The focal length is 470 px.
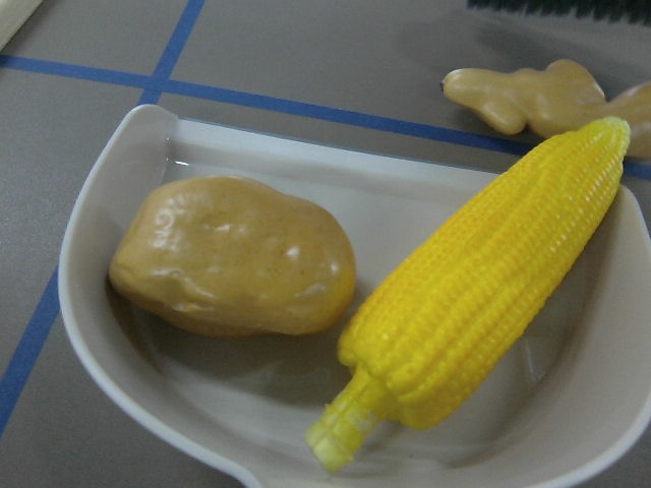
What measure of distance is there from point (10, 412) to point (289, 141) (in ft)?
0.569

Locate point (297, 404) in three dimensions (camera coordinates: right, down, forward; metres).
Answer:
(-0.011, 0.063, 0.191)

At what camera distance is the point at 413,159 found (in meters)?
0.255

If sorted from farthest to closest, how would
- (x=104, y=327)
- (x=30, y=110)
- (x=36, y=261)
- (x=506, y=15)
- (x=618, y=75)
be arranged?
(x=506, y=15)
(x=618, y=75)
(x=30, y=110)
(x=36, y=261)
(x=104, y=327)

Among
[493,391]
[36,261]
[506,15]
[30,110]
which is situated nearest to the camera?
[493,391]

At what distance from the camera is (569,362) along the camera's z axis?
0.648ft

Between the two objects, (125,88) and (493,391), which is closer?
(493,391)

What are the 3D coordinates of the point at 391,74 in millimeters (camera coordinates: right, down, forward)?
(39, -104, 284)

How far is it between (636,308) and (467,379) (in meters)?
0.072

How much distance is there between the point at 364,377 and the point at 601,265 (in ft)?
0.401

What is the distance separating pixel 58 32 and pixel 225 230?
0.213 metres

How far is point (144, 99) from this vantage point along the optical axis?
0.872ft

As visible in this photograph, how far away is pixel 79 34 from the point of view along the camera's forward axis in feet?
0.943

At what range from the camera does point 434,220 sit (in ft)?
0.771

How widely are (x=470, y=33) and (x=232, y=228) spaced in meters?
0.228

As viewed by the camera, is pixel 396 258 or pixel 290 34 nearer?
pixel 396 258

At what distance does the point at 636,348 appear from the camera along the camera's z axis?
0.165 meters

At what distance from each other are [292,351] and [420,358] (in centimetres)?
6.3

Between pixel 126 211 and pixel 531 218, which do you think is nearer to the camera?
pixel 531 218

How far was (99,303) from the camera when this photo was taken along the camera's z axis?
0.179 metres

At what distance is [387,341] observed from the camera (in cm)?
16.1

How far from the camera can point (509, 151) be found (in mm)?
263

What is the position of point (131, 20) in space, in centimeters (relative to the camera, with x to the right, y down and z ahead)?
(-12.2, -14.2, 29.5)
